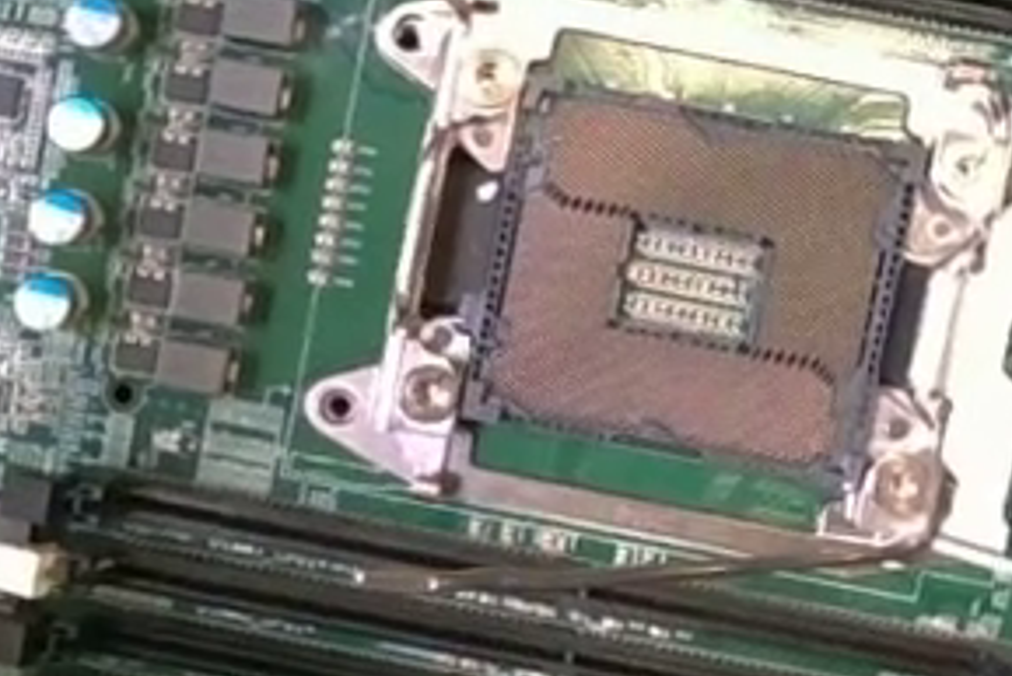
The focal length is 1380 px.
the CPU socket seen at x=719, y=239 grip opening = 8.7 centimetres
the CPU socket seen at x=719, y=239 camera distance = 20.6 centimetres
